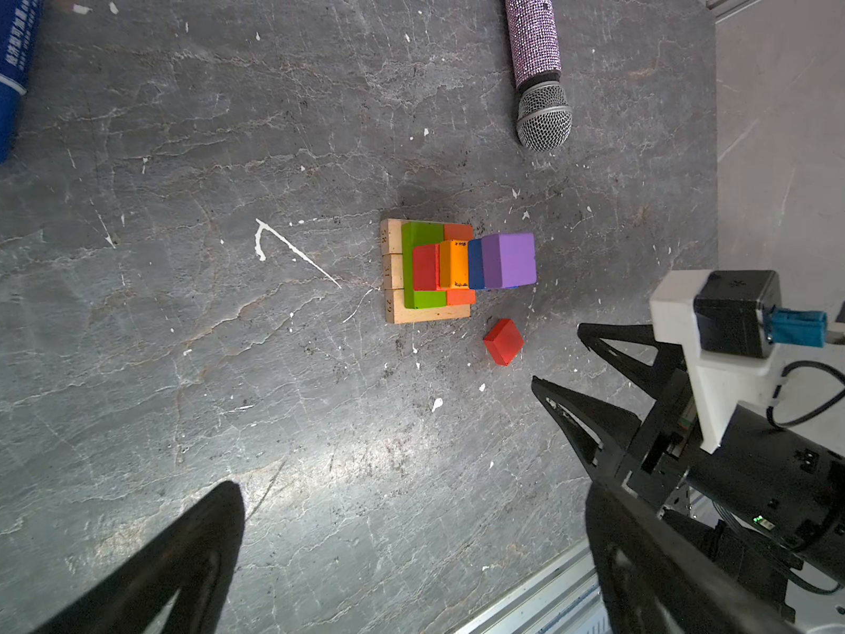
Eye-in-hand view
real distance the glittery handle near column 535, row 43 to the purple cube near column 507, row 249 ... 223 millimeters.
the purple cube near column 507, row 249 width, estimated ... 33 millimeters.
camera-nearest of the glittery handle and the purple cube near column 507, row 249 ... The purple cube.
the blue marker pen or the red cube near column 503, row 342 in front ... The blue marker pen.
